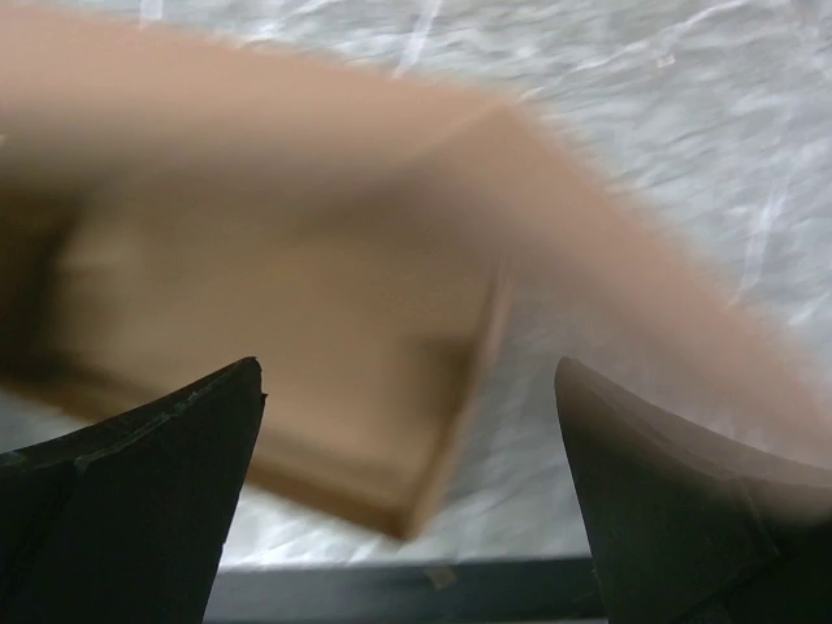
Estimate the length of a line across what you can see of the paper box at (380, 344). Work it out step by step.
Actual size: about 25.7 cm
Edge pixels: (347, 517), (432, 85)
Size in the image = sqrt((432 - 347)^2 + (517 - 85)^2) = 440 px
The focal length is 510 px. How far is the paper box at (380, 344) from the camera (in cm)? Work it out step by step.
Depth = focal length * actual size / size in the image = 510 * 25.7 / 440 = 29.8 cm
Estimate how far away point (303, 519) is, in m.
0.254
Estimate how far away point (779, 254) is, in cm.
27.6
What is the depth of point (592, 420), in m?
0.118
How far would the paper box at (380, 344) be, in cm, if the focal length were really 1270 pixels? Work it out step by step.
Depth = focal length * actual size / size in the image = 1270 * 25.7 / 440 = 74.2 cm
